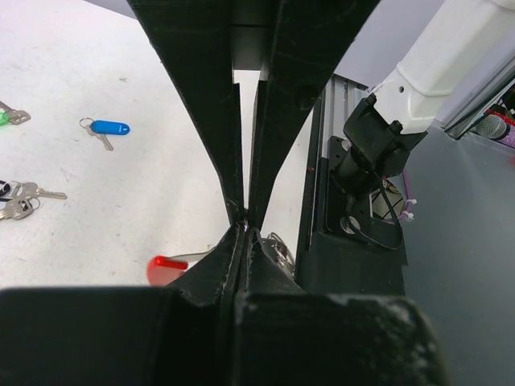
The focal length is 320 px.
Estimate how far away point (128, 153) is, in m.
0.417
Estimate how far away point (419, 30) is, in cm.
57.4
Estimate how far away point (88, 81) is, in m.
0.474
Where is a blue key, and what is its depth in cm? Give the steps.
Pixel: (99, 126)
Endpoints: (90, 126), (129, 128)
Apparent span = √((129 − 90)² + (128 − 126)²) = 39 px
True span ≈ 5.0 cm
Distance from the camera = focal length × true span ÷ apparent span = 320 × 5.0 ÷ 39 = 41.0 cm
